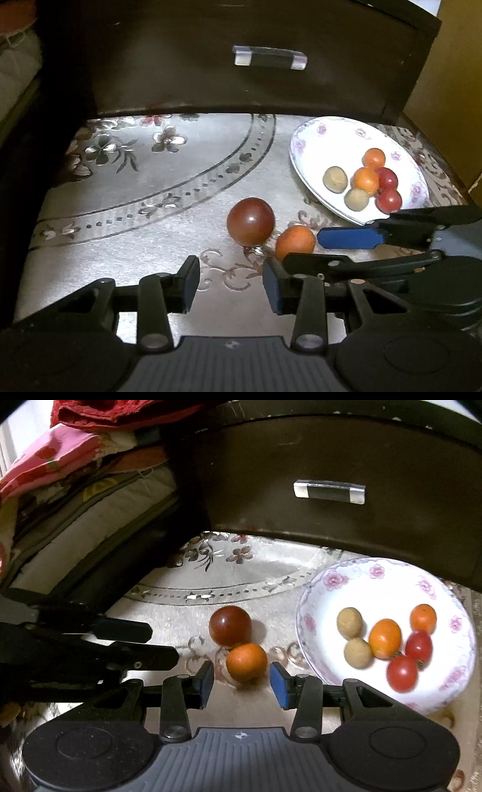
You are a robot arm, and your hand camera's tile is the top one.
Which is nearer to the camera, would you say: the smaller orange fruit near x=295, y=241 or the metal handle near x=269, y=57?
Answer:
the smaller orange fruit
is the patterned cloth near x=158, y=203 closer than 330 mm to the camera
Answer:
yes
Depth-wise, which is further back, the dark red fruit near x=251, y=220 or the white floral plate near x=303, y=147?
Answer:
the white floral plate
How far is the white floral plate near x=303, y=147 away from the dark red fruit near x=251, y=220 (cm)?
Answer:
13.9 cm
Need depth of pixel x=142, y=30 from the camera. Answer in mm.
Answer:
237 mm
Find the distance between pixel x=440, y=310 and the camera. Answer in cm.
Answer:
7.7 cm
